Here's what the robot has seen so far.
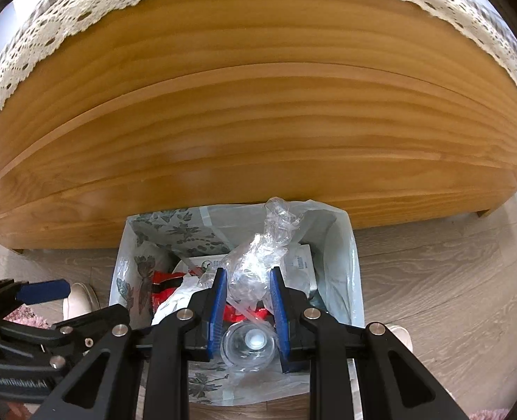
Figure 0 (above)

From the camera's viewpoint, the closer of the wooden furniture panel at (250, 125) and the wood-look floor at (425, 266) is the wooden furniture panel.
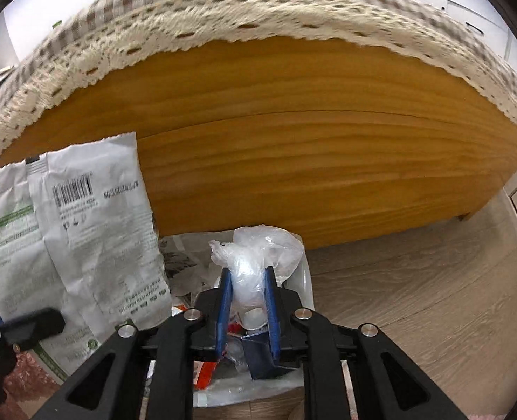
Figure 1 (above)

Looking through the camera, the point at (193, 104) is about 11.8 cm away.
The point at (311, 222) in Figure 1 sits 27.4 cm from the camera.
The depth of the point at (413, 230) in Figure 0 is 40.3 cm.
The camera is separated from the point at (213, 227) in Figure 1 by 25.0 cm.
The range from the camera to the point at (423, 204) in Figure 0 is 27.6 cm.
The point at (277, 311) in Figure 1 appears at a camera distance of 7.8 cm.
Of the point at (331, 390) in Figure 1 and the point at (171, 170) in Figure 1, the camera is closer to the point at (331, 390) in Figure 1.
